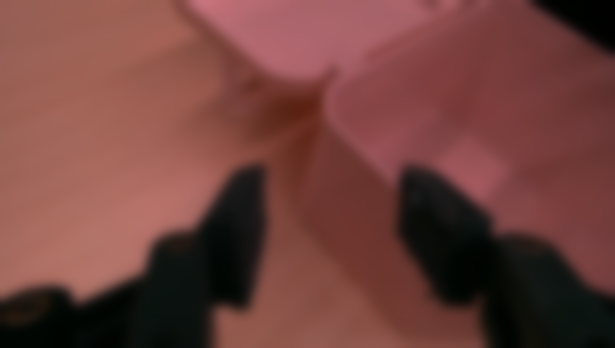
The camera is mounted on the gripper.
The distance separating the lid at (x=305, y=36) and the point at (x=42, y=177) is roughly 22.8 centimeters.
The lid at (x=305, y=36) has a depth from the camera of 23.2 centimeters.
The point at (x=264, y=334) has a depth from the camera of 21.4 centimeters.
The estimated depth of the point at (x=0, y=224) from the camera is 22.0 centimeters.
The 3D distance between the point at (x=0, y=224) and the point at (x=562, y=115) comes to 43.9 centimeters.
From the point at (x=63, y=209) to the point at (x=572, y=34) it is 39.9 centimeters.
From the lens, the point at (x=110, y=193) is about 24.4 centimeters away.
